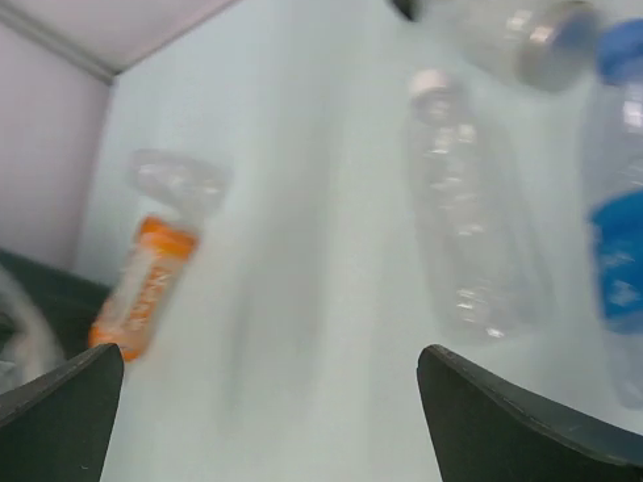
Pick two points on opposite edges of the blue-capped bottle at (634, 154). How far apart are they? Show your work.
Real size ≈ 22.3 cm
Edge pixels: (634, 20), (634, 405)
Size in pixels = 405 - 20 = 385 px
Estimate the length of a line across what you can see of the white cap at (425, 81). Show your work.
Real size ≈ 2.9 cm
Edge pixels: (409, 86), (447, 75)
Size in pixels = sqrt((447 - 409)^2 + (86 - 75)^2) = 40 px
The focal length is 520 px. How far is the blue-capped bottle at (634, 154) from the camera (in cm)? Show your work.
Depth = focal length * real size / size in pixels = 520 * 22.3 / 385 = 30.1 cm
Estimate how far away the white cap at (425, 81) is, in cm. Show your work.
Depth = focal length * real size / size in pixels = 520 * 2.9 / 40 = 37.7 cm
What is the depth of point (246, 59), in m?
0.637
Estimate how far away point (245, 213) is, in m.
0.564
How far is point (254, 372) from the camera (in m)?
0.499
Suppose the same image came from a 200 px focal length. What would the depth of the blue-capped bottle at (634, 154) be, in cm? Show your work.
Depth = focal length * real size / size in pixels = 200 * 22.3 / 385 = 11.6 cm
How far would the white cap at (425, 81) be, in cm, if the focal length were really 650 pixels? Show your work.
Depth = focal length * real size / size in pixels = 650 * 2.9 / 40 = 47.1 cm
